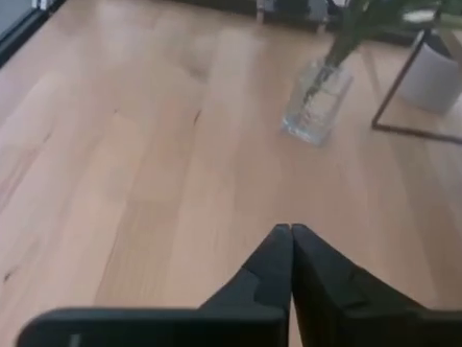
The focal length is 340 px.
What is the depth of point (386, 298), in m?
0.062
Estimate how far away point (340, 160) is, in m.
0.380
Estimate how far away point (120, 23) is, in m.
0.477
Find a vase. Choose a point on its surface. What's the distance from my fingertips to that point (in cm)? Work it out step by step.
Where the fingertips would meet: pixel (289, 244), depth ≈ 10.9 cm
Vase: pixel (324, 82), depth ≈ 35.3 cm
Ahead = object depth - fingertip depth = 35.3 - 10.9 = 24.4 cm
Right of the fingertips ≈ 6.1 cm
Down from the fingertips ≈ -12.9 cm
Total distance = √(ahead² + right² + down²) = √(24.4² + 6.1² + (-12.9)²) = 28.3 cm
